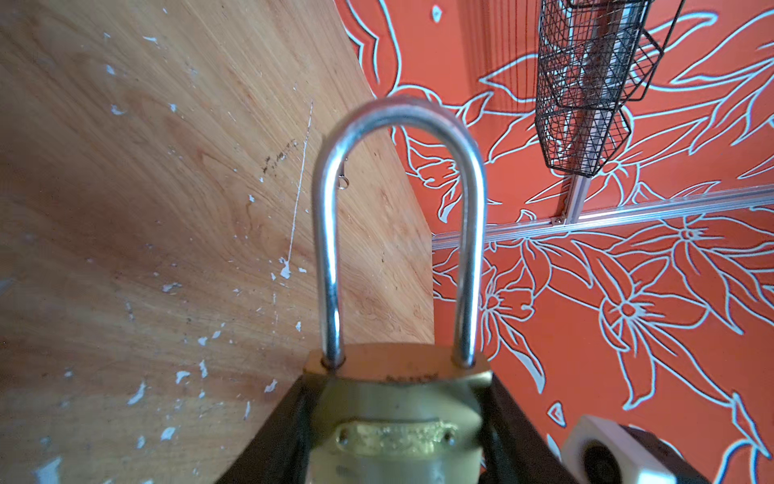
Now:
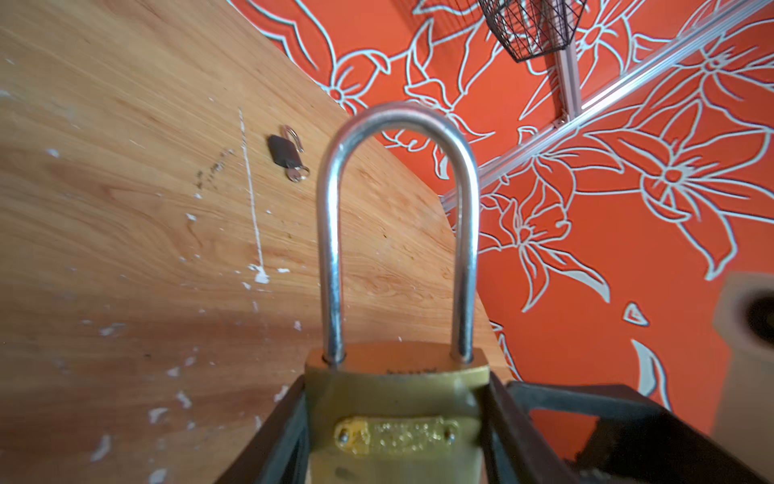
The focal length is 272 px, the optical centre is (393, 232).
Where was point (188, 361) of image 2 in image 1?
[215, 335]
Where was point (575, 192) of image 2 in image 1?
[546, 286]
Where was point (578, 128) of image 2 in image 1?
[569, 233]
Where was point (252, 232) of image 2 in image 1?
[290, 227]
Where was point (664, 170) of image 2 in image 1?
[623, 301]
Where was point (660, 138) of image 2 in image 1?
[629, 274]
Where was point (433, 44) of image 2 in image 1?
[484, 111]
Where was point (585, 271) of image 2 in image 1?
[531, 358]
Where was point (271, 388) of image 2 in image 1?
[265, 378]
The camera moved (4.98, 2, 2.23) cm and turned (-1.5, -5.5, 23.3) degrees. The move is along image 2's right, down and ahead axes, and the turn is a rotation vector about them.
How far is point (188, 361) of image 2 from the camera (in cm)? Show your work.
In image 1: (215, 335)
Lens distortion: small
Corrected for the turn = (215, 335) rotated by (1.5, 5.5, -23.3) degrees = (301, 376)
Shift in x = 301 − 188 = 113 px
Pixels from centre = 301 − 393 = -92 px
Depth = (focal length × move right − pixels from centre × move ahead) / shift = (272 × 4.98 − (-92) × 2.23) / 113 = (1354.56 − (-205.16)) / 113 = 1559.72 / 113 = 13.8 cm
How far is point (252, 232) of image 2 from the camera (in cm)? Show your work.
In image 1: (290, 227)
Lens distortion: small
Corrected for the turn = (290, 227) rotated by (1.5, 5.5, -23.3) degrees = (323, 255)
Shift in x = 323 − 252 = 71 px
Pixels from centre = 323 − 393 = -70 px
Depth = (focal length × move right − pixels from centre × move ahead) / shift = (272 × 4.98 − (-70) × 2.23) / 71 = (1354.56 − (-156.1)) / 71 = 1510.66 / 71 = 21.3 cm
